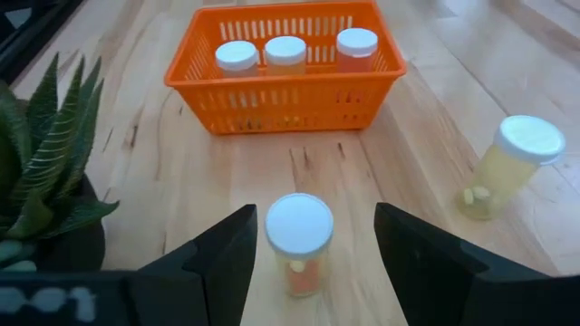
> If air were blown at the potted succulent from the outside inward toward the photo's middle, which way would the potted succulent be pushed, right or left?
Right.
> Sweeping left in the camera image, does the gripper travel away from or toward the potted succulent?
Toward.
